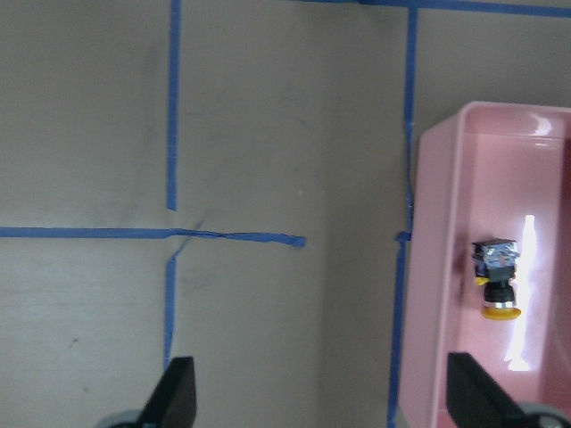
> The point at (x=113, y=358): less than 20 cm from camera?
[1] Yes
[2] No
[2] No
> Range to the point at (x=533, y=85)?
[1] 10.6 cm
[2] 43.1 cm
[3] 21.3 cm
[2] 43.1 cm
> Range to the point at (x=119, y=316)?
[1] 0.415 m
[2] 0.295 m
[1] 0.415 m
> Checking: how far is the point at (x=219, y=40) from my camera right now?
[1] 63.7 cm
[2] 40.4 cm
[2] 40.4 cm
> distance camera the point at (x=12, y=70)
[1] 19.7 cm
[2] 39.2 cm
[2] 39.2 cm
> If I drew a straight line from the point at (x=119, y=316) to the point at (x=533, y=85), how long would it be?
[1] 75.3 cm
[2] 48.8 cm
[2] 48.8 cm
